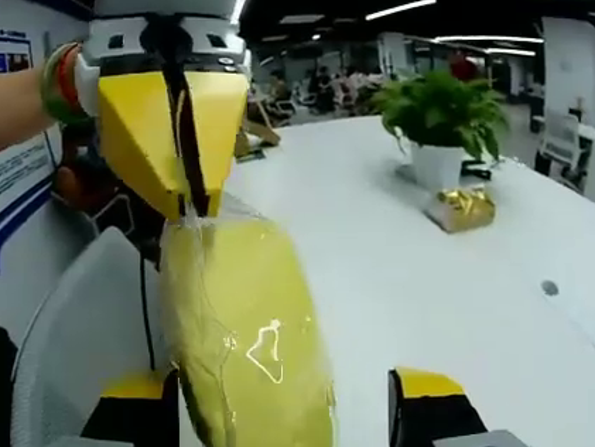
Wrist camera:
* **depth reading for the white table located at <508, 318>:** 340 millimeters
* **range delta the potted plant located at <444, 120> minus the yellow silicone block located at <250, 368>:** 540 millimeters
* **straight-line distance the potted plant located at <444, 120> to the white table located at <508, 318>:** 456 millimeters
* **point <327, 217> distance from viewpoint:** 673 millimeters
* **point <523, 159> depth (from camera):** 3137 millimeters
